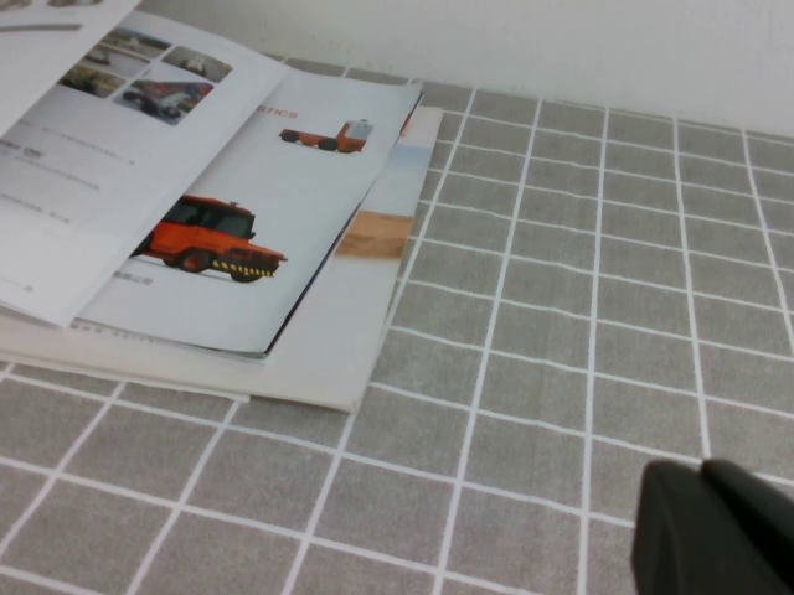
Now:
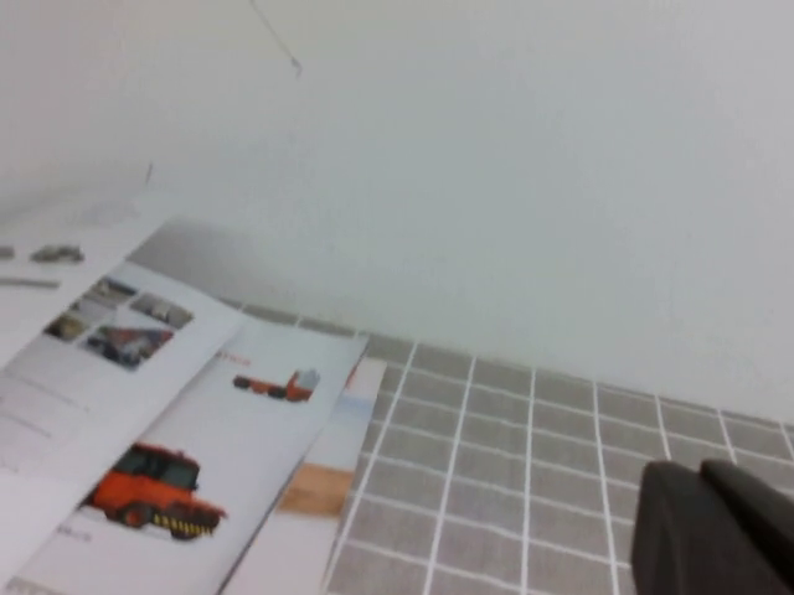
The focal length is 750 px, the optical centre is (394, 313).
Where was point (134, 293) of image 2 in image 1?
[167, 47]
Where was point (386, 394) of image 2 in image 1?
[444, 142]
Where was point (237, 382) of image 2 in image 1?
[285, 136]
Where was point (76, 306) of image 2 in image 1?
[106, 61]
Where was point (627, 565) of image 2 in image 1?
[704, 296]
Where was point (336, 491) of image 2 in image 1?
[396, 236]
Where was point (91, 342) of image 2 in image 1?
[127, 97]
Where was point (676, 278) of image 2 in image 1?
out of view
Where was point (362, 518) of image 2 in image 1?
[424, 260]
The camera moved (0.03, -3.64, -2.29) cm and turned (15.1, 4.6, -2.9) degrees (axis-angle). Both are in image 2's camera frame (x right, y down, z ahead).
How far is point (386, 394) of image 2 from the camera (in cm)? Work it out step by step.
Match in image 1: (444, 142)
Lens distortion: small
Without the rotation = (444, 142) rotated by (-15.1, -4.6, 2.9) degrees = (386, 344)
Disparity in y = 344 - 394 = -50 px
Pixels from centre = 344 - 313 = 31 px
Depth = (focal length × move down - pixels from centre × move ahead) / disparity = (750 × (-3.64) - 31 × (-2.29)) / (-50) = (-2730 - (-70.99)) / (-50) = -2659.01 / (-50) = 53.2 cm
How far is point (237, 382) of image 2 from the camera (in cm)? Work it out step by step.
Match in image 1: (285, 136)
Lens distortion: small
Without the rotation = (285, 136) rotated by (-15.1, -4.6, 2.9) degrees = (230, 329)
Disparity in y = 329 - 382 = -53 px
Pixels from centre = 329 - 313 = 16 px
Depth = (focal length × move down - pixels from centre × move ahead) / disparity = (750 × (-3.64) - 16 × (-2.29)) / (-53) = (-2730 - (-36.64)) / (-53) = -2693.36 / (-53) = 50.8 cm
